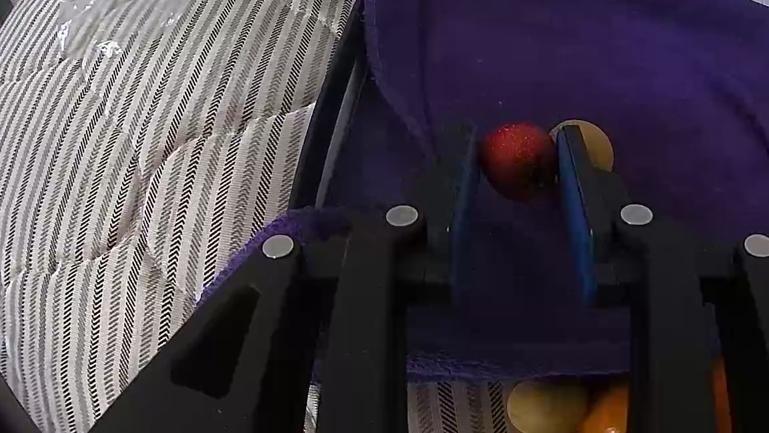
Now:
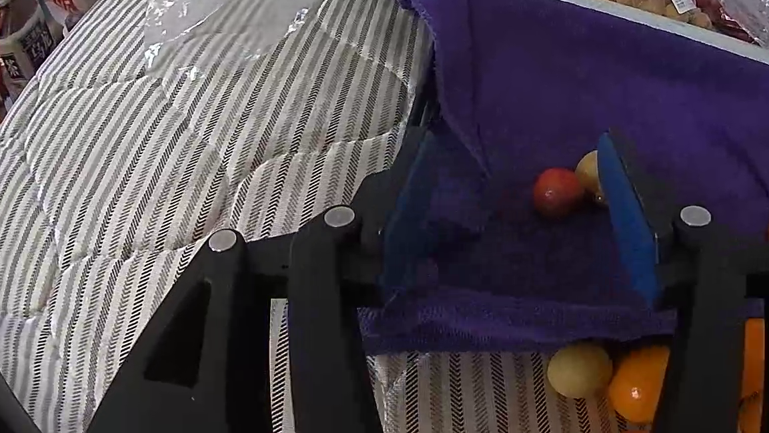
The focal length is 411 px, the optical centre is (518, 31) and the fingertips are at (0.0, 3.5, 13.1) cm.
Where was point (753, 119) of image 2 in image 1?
[755, 73]
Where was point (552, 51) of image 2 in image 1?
out of view
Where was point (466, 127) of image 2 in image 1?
[407, 91]
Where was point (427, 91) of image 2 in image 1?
[353, 49]
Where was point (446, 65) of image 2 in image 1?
[381, 15]
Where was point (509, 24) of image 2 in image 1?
out of view
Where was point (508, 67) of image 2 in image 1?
[465, 13]
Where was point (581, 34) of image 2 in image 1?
out of view
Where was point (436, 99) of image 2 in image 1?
[366, 57]
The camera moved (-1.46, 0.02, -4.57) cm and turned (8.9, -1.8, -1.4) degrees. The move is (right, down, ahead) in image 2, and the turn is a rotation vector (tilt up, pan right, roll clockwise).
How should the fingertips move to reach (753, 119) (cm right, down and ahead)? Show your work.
In image 1: (755, 73)
Lens distortion: too large to triangulate
Estimated depth ≈ 28.0 cm
Right of the camera ≈ 18.6 cm
Down from the camera ≈ 6.9 cm
From the fingertips = (right, down, depth) - fingertips = (18.6, 6.9, 28.0) - (0.0, 3.5, 13.1) = (18.6, 3.4, 14.9) cm
Between the fingers? no
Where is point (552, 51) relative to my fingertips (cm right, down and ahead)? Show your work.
In image 1: out of view, so can't triangulate
Estimated depth ≈ 27.0 cm
Right of the camera = (x - centre x) · depth / focal length = (552 - 518) · 27.0 / 411 = 2.2 cm
Down from the camera = (y - centre y) · depth / focal length = (51 - 31) · 27.0 / 411 = 1.3 cm
From the fingertips = (right, down, depth) - fingertips = (2.2, 1.3, 27.0) - (0.0, 3.5, 13.1) = (2.2, -2.2, 13.9) cm
Between the fingers? no
